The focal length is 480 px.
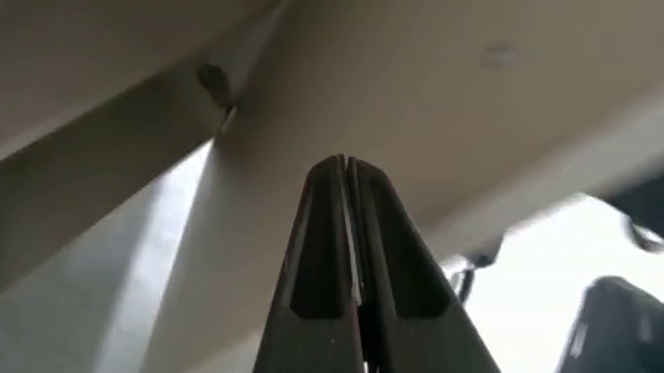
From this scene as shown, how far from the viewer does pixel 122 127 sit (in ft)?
2.139

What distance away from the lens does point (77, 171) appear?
0.596 meters

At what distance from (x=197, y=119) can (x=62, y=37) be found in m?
0.336

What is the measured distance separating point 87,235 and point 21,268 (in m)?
0.147

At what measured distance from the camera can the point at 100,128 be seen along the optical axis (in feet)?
2.083

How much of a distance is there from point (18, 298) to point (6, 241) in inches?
4.37

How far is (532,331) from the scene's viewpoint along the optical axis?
1041 mm

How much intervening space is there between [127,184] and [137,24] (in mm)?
277

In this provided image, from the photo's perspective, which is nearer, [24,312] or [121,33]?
[121,33]

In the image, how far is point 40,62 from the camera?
346mm

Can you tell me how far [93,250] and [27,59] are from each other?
1.265 ft

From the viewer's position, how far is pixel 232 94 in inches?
25.07

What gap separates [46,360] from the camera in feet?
1.907

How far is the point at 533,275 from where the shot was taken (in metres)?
1.111

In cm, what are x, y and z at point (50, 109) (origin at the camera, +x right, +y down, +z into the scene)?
(-20.2, -5.6, 33.5)

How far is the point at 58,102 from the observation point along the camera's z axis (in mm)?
340

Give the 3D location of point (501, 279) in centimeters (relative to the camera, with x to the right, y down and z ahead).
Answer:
(37.5, 20.7, 106.9)

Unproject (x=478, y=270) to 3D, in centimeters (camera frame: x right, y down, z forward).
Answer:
(31.6, 18.3, 104.6)

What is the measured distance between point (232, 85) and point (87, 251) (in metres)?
0.311
